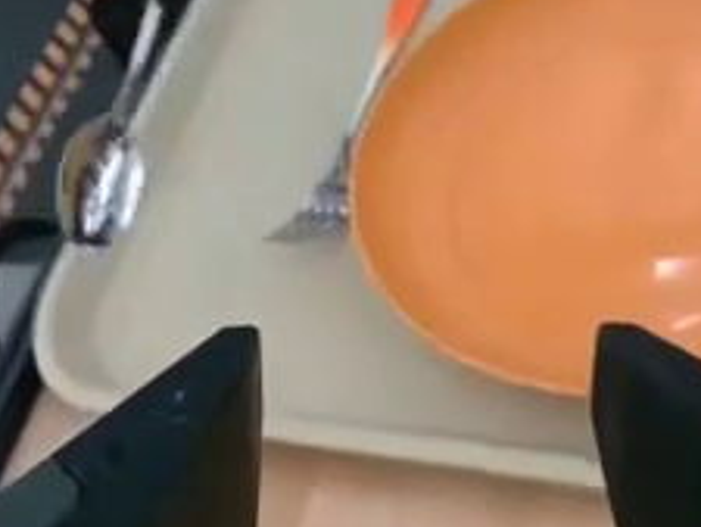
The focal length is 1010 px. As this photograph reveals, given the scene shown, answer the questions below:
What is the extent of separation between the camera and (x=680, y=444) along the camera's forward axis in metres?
0.086

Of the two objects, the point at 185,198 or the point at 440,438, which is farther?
the point at 185,198

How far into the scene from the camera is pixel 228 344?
0.102 meters

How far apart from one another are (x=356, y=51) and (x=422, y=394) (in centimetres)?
22.0

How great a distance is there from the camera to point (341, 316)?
45.8 cm

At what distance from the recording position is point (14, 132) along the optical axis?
2.180m

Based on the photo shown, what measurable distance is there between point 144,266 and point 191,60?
13.5 centimetres

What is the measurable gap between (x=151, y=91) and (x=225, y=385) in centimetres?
50.5

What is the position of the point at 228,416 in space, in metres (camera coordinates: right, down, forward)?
(-0.010, 0.013, 0.087)

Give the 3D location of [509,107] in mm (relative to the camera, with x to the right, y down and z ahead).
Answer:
(76, -75, 480)

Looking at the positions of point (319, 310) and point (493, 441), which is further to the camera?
point (319, 310)

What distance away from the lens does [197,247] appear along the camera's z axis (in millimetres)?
517

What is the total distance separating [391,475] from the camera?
410 mm

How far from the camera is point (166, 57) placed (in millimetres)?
581

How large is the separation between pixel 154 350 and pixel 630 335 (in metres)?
0.402

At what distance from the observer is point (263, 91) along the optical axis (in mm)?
566

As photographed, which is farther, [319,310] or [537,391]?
[319,310]

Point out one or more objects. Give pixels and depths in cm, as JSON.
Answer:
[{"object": "plate", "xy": [649, 151], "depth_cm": 44.3}]
